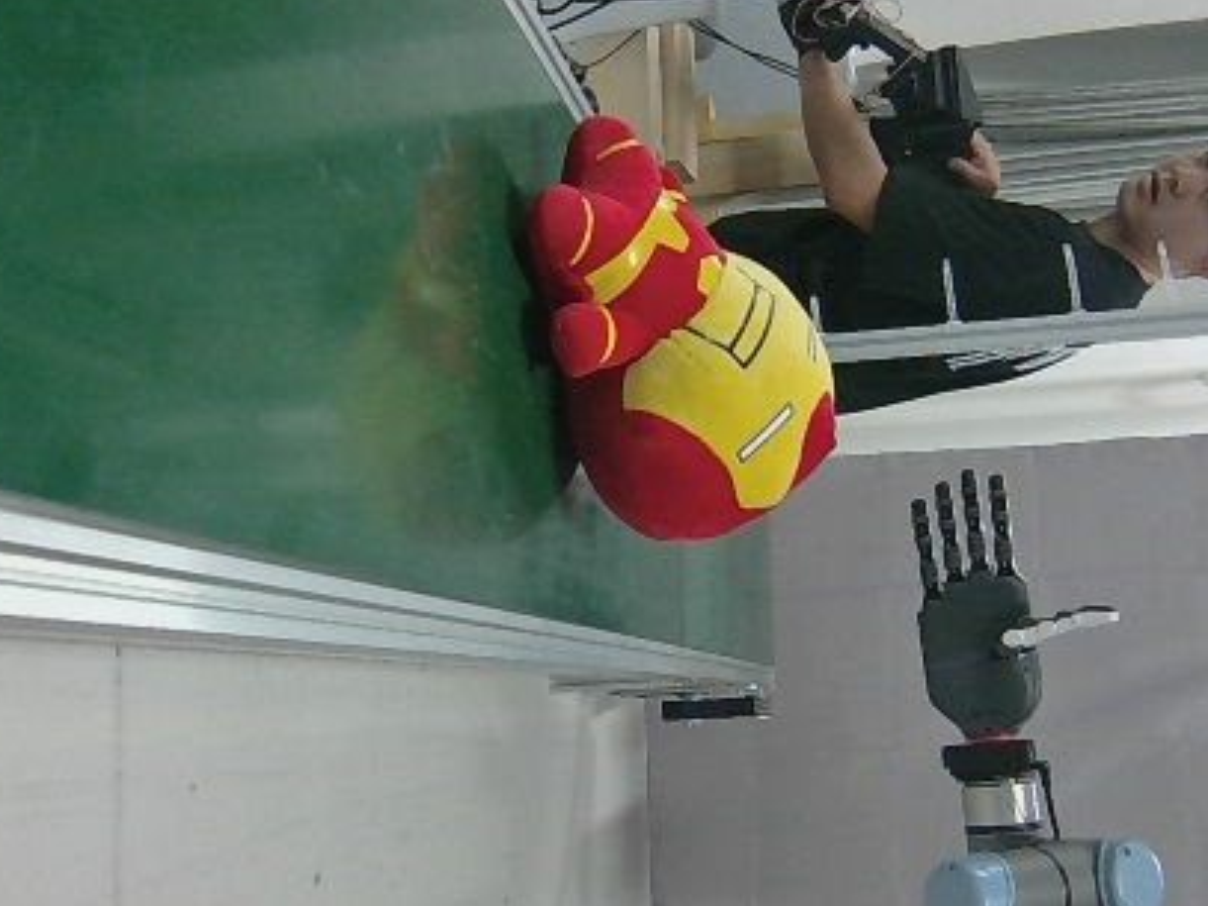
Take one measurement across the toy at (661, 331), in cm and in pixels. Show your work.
Actual span ~ 10.3 cm
Opposite edges: (571, 420), (739, 256)
Apparent span = sqrt((739 - 571)**2 + (420 - 256)**2) = 235 px
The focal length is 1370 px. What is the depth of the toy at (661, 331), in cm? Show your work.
Depth = focal length * actual span / apparent span = 1370 * 10.3 / 235 = 60.0 cm
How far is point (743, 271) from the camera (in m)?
0.60
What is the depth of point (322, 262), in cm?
36.3
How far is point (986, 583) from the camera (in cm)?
133.2
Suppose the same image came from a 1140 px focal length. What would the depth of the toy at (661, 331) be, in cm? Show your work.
Depth = focal length * actual span / apparent span = 1140 * 10.3 / 235 = 50.0 cm
